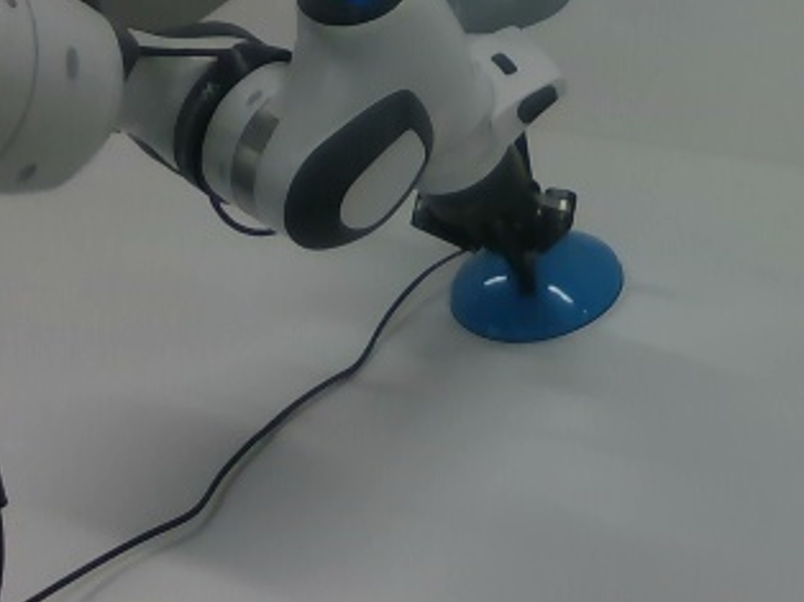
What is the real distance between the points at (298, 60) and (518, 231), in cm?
28.6
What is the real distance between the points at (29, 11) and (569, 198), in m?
0.49
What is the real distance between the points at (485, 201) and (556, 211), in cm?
7.2
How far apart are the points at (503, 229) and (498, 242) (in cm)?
4.0
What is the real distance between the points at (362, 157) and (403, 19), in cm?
8.4
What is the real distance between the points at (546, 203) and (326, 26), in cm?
26.8
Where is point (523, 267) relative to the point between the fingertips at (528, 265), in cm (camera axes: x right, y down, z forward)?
-0.3, 0.1, -2.1
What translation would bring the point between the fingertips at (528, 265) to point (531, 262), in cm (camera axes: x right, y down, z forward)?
0.3, -0.3, -2.1
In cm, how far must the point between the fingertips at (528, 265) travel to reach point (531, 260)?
2.5
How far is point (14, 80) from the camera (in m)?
0.69
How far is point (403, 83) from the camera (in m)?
0.93
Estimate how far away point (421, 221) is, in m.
1.15
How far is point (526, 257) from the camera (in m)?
1.19
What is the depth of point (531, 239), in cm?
116.3
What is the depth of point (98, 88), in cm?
73.3
